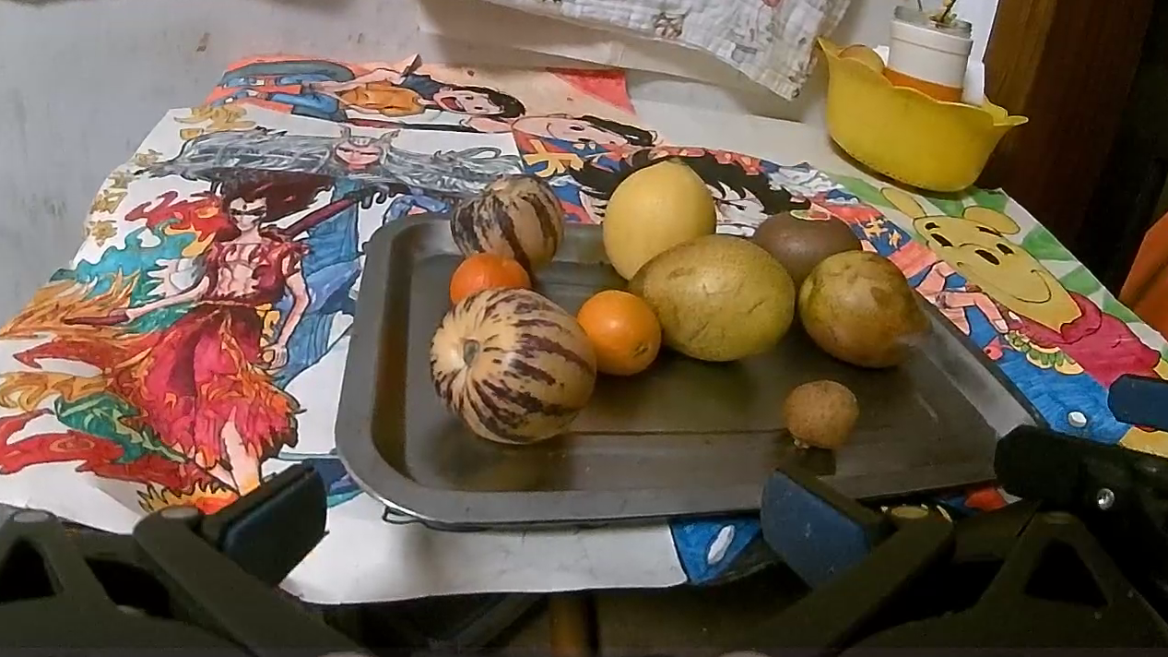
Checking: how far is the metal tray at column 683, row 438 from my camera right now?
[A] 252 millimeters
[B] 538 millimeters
A
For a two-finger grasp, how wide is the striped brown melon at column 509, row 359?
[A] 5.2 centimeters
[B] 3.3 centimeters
A
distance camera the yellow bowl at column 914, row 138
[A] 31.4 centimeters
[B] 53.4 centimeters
B
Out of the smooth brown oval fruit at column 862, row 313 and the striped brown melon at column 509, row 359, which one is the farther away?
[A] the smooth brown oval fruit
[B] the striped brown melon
A
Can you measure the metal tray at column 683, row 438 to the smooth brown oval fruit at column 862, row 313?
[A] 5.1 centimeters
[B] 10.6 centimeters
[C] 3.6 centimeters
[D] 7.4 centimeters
B
